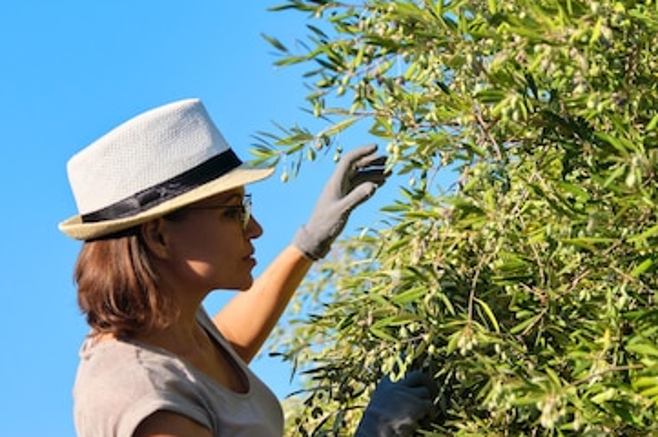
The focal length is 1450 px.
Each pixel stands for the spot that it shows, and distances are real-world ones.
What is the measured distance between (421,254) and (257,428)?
57 centimetres

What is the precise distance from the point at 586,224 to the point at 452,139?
38 cm

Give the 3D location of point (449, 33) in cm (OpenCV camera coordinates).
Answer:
(26, -40, 314)

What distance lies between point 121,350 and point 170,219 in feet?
1.13

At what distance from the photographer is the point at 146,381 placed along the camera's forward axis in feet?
10.6

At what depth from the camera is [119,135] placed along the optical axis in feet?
11.8

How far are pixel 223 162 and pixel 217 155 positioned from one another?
0.02m

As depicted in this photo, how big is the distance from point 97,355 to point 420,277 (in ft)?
2.58

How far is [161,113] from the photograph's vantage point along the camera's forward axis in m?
3.64

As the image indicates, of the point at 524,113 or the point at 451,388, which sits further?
the point at 451,388

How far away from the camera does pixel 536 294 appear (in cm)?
334

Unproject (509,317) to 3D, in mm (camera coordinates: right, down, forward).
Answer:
(429, 236, 3432)

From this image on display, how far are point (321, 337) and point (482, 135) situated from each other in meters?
1.18

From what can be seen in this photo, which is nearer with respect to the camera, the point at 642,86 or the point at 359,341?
the point at 642,86

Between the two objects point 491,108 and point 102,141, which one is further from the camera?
point 102,141

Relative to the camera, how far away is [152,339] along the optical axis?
11.5 ft

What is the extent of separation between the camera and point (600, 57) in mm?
2889

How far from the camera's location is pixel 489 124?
10.4ft

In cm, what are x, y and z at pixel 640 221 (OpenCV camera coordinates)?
(64, 1, 295)

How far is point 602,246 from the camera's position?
3166mm

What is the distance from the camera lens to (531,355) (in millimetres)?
3220
